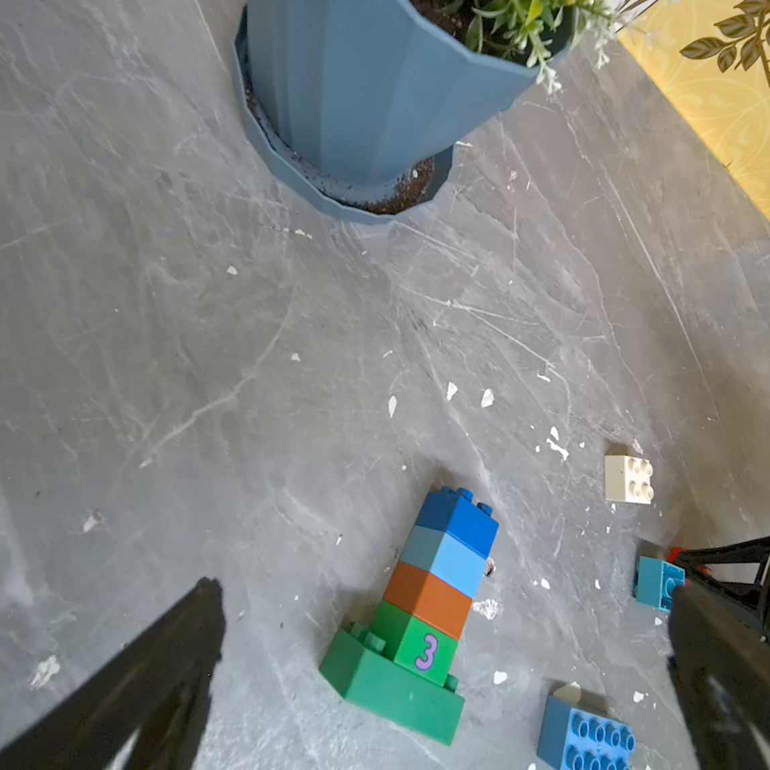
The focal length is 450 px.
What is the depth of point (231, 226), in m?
0.22
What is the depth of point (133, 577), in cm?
18.0
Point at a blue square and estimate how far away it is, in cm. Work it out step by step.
Location: (451, 513)
Opposite edges: (425, 499), (496, 533)
Size in pixels = √((496 - 425)² + (533 - 499)²) = 79 px
Physical size ≈ 4.2 cm
Distance = focal length · physical size / size in pixels = 450 · 4.2 / 79 = 23.9 cm
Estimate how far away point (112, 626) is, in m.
0.17
